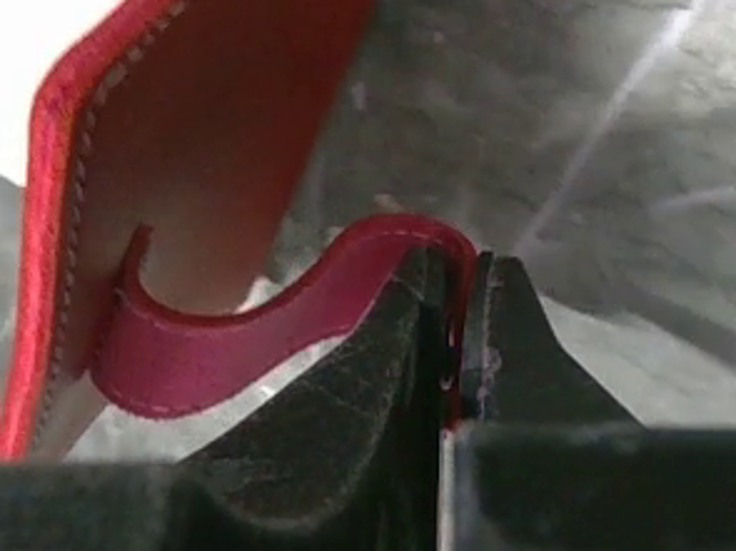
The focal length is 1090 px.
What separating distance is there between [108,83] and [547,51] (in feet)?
0.204

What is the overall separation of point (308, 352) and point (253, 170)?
54 millimetres

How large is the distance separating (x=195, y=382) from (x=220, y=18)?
0.183 ft

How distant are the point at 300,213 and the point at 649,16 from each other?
0.273 feet

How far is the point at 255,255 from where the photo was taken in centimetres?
19.2

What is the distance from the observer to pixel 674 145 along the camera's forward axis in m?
0.137

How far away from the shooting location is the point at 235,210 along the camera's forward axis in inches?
6.60

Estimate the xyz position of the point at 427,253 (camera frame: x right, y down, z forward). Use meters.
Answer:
(0.008, -0.003, 0.143)

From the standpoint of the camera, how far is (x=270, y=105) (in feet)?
0.506

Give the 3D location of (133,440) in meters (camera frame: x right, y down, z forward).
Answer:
(-0.055, 0.038, 0.275)

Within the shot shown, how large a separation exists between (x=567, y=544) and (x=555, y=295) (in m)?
0.131

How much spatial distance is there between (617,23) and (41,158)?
7.2cm

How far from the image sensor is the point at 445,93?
0.162 m

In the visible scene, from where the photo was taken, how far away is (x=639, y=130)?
14.0 cm

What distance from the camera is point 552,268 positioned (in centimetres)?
16.0

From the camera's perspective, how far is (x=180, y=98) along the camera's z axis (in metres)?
0.127

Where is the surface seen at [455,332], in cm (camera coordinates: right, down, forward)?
(1.0, 0.6, 12.3)

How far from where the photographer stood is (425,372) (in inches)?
3.92
